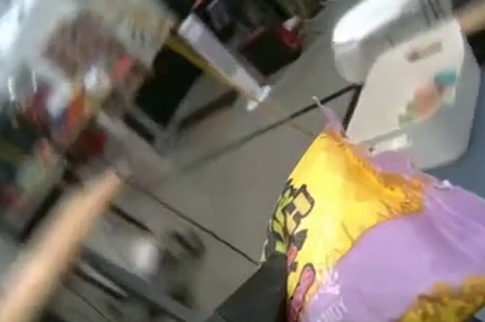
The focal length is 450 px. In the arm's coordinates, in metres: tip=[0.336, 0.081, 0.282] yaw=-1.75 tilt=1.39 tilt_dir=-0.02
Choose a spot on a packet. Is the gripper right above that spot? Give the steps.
Packet: pixel (369, 284)
Spot straight below the gripper: (324, 282)
Gap right in the image ≈ 0.020 m
Gap up in the image ≈ -0.029 m
Image right, in the arm's axes = (cos(yaw), sin(yaw)) = (cos(-1.75), sin(-1.75)) = (-0.178, -0.984)
Image up, in the arm's axes = (-sin(yaw), cos(yaw)) = (0.984, -0.178)
Move = gap right × image right + gap up × image up = 0.020 × (-0.178, -0.984) + (-0.029) × (0.984, -0.178) = (-0.032, -0.015) m
Target = tip + move = (0.336, 0.081) + (-0.032, -0.015) = (0.304, 0.066) m
Distance to move = √((-0.032)² + (-0.015)²) = 0.035 m
Lined up (within 0.02 m)? 0.035 ≥ 0.02, so no
